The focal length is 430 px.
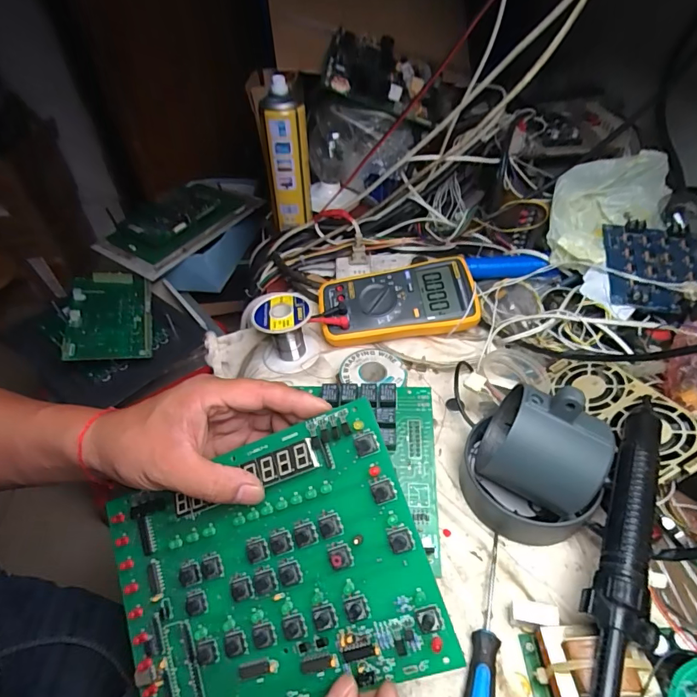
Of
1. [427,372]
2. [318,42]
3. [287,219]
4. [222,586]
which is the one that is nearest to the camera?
[222,586]

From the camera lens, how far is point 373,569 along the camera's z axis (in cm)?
26.0

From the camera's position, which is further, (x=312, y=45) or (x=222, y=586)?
(x=312, y=45)

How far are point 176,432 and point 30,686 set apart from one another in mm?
301

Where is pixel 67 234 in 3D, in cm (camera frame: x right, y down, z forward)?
(-95.2, -38.5, 145.5)

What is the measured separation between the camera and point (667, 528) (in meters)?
0.343

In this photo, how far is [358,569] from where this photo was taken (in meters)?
0.263

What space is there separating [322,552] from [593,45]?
0.906m

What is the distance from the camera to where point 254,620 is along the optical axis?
274 mm

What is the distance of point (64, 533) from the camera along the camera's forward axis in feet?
3.364

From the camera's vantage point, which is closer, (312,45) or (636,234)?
(636,234)

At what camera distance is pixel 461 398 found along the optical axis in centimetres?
45.3

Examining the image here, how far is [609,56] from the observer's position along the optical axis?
0.769 metres

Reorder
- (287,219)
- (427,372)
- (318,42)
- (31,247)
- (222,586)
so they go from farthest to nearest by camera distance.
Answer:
(31,247) → (318,42) → (287,219) → (427,372) → (222,586)

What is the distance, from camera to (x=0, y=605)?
395 mm

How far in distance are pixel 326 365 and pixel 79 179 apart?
1.555 meters

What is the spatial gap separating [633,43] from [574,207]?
458mm

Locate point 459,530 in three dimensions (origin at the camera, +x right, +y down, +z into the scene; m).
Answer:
(0.092, 0.152, 0.359)

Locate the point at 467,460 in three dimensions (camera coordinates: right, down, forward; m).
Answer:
(0.104, 0.098, 0.378)

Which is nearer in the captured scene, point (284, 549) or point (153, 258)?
point (284, 549)

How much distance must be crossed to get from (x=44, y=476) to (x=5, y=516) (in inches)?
38.28

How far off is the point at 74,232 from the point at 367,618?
5.475 feet

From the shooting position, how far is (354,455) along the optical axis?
27.5 centimetres
